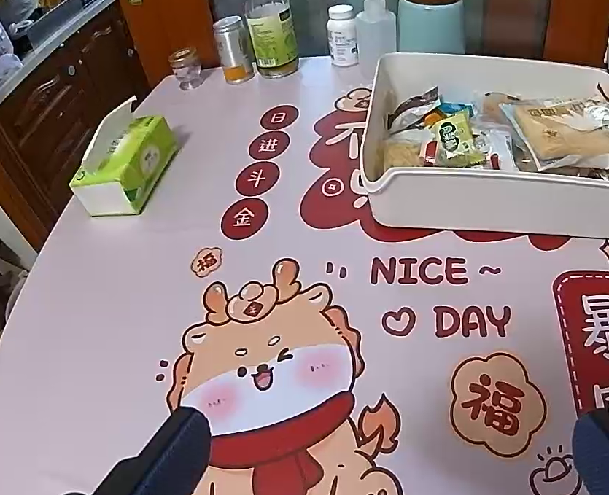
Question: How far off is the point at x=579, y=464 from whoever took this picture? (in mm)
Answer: Approx. 89 mm.

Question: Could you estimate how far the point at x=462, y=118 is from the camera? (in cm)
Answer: Approx. 45.2 cm.

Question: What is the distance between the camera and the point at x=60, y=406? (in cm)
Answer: Approx. 39.3 cm.

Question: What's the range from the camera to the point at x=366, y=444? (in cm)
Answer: Approx. 32.0 cm.

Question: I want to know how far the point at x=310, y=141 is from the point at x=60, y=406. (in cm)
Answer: Approx. 43.6 cm.

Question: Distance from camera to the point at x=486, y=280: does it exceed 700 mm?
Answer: No.

